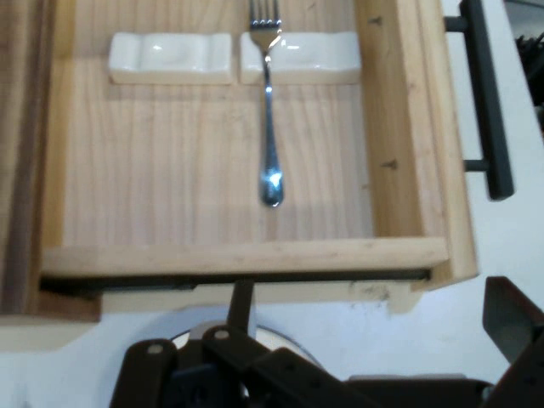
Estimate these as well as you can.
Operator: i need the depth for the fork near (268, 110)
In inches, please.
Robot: It's 17.5in away.
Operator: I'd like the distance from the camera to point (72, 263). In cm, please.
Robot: 33.2cm from the camera.
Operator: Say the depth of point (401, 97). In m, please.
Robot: 0.370m or so.
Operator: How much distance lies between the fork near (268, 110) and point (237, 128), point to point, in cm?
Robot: I get 3.1cm.
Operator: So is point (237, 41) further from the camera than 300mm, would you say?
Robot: Yes.
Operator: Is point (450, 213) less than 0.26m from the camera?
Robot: No.
